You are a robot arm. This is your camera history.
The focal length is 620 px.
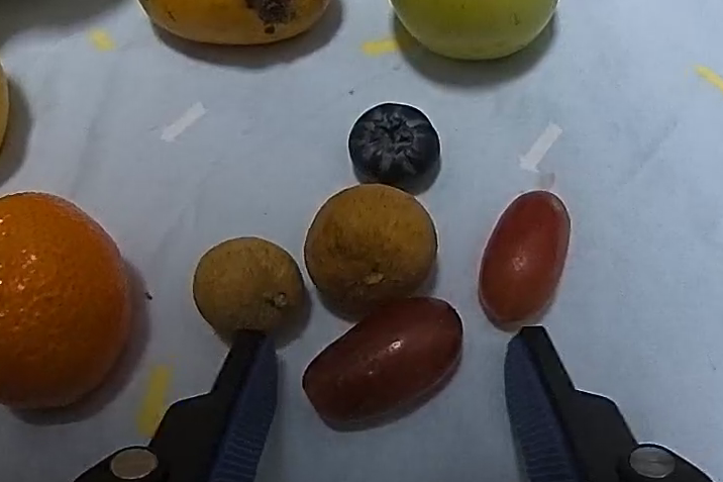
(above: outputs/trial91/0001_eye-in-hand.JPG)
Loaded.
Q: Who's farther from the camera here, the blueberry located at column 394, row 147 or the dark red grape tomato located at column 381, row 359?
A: The blueberry
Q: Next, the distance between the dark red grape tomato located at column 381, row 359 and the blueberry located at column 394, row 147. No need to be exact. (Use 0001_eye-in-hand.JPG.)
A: ~5cm
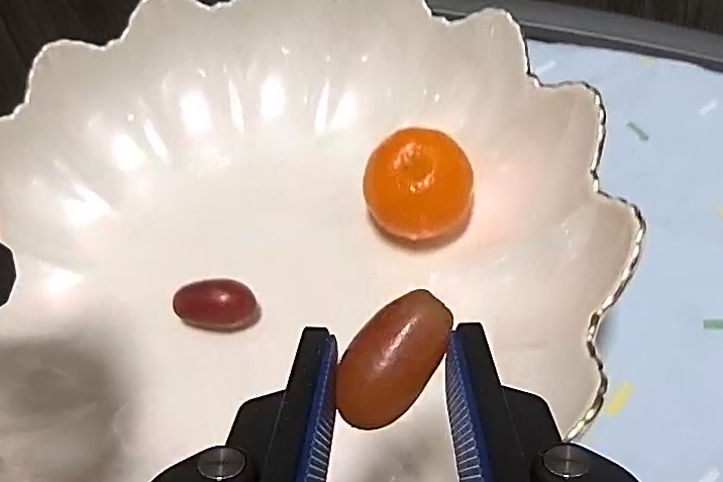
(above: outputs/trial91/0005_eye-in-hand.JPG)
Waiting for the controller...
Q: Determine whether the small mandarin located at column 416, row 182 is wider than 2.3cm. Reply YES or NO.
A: YES
